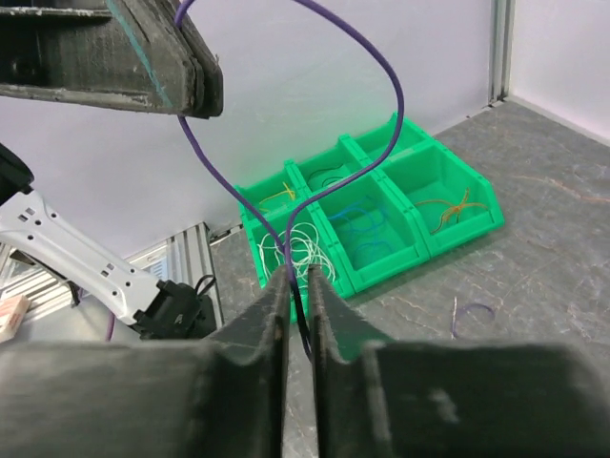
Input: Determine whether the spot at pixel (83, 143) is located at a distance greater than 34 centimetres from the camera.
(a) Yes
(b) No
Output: (a)
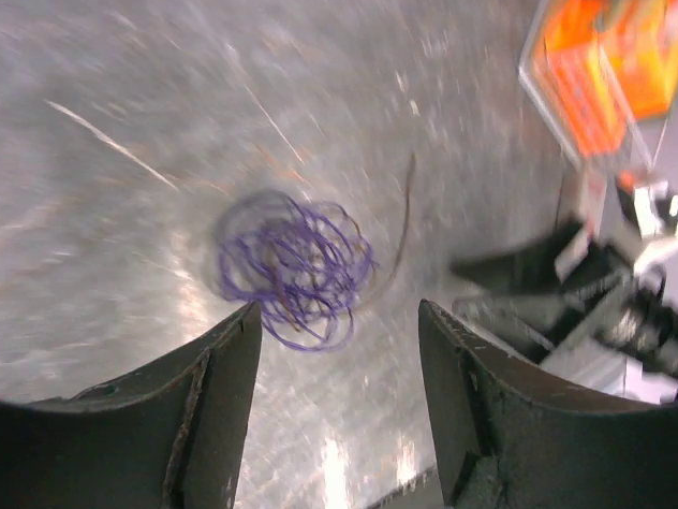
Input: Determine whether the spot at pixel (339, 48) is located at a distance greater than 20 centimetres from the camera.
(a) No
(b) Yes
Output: (b)
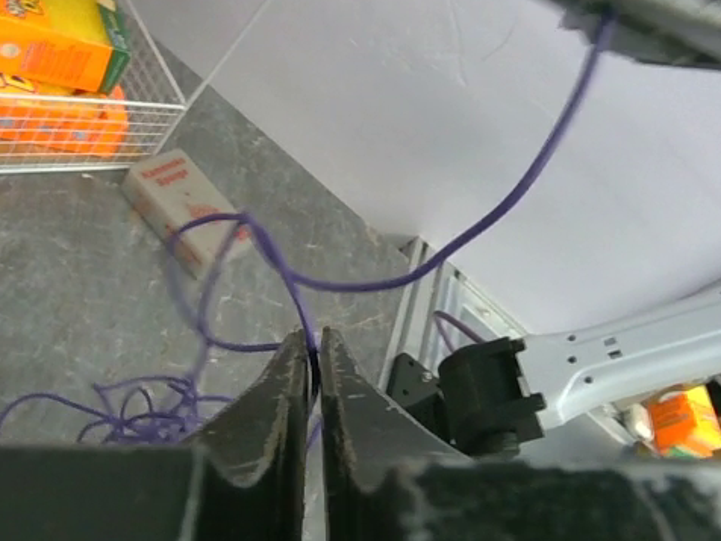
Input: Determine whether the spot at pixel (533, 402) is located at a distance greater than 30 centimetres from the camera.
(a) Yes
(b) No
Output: (a)
